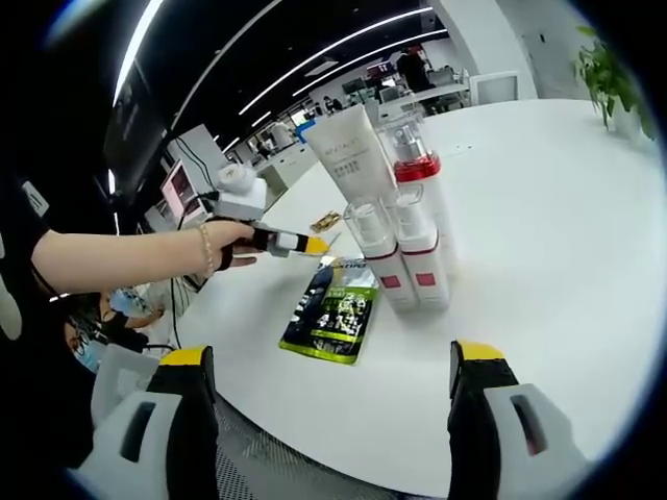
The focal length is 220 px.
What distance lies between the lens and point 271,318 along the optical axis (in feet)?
1.030

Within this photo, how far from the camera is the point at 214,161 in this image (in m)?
3.659

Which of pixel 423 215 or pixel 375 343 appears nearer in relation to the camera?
pixel 423 215

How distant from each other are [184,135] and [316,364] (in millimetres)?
4884

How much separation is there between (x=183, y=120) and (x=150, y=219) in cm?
220.0

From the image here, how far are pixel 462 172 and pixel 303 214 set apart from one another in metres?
0.401

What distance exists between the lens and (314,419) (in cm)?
16.3

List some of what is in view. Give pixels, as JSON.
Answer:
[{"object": "table", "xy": [553, 207]}]

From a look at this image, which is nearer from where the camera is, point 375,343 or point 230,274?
point 375,343

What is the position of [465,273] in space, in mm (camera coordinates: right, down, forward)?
(143, 24, 203)

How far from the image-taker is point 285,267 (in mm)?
413

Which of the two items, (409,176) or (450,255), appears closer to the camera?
(409,176)

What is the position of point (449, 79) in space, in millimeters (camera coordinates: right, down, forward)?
(1877, -2710, 2309)

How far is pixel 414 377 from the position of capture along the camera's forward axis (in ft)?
0.506

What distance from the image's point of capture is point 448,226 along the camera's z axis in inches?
6.74

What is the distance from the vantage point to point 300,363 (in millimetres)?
225

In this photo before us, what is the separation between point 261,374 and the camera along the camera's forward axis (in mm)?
236
